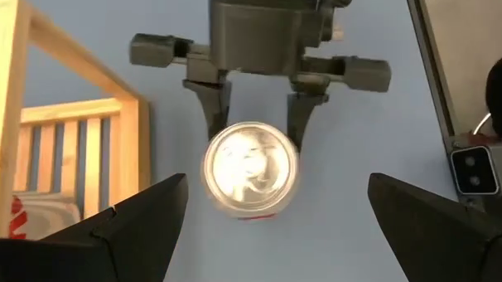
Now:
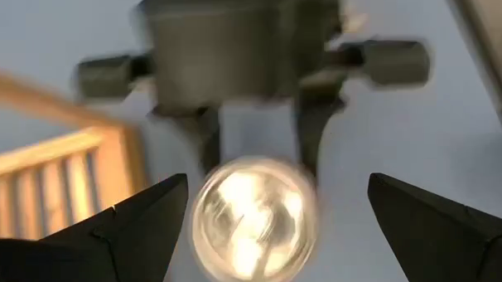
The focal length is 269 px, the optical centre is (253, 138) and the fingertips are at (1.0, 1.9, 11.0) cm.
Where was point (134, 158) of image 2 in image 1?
[144, 129]
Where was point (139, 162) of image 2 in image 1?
[147, 132]
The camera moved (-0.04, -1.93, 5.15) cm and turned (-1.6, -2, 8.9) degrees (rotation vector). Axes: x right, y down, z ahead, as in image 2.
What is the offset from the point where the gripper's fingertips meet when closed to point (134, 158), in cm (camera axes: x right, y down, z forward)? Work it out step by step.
Match in image 1: (144, 129)
Lens distortion: small
Corrected for the turn = (144, 129) rotated by (1.6, 2, -8.9) degrees = (154, 138)
Disparity in x = 154 - 134 = 20 px
Pixels from centre = 154 - 253 = -99 px
Depth = (focal length × move right - pixels from centre × move ahead) / disparity = (269 × (-0.04) - (-99) × 5.15) / 20 = (-10.76 - (-509.85)) / 20 = 499.09 / 20 = 25.0 cm
Right of the camera = (x - centre x) × depth / focal length = (134 - 253) × 25.0 / 269 = -11.1 cm
Down from the camera = (y - centre y) × depth / focal length = (158 - 138) × 25.0 / 269 = 1.9 cm
From the fingertips = (right, down, depth) - fingertips = (-11.1, 1.9, 25.0) - (1.0, 1.9, 11.0) = (-12.1, 0.0, 14.0) cm
Between the fingers? no
